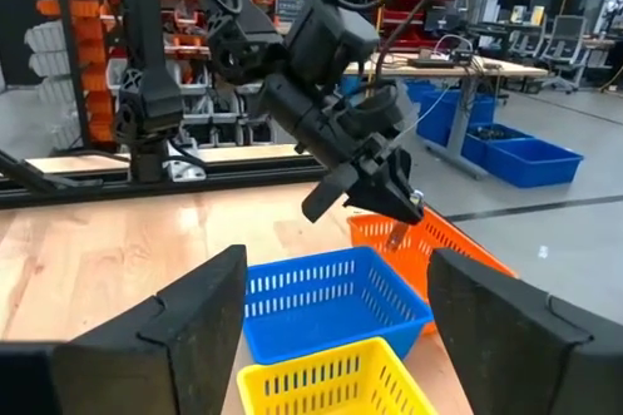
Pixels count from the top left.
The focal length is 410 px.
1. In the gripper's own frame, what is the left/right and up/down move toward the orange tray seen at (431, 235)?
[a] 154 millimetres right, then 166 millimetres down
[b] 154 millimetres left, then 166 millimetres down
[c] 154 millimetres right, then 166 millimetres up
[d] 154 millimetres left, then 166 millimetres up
[a] 154 millimetres right, then 166 millimetres down
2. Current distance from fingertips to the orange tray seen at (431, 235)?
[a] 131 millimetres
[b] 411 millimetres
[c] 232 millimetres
[b] 411 millimetres
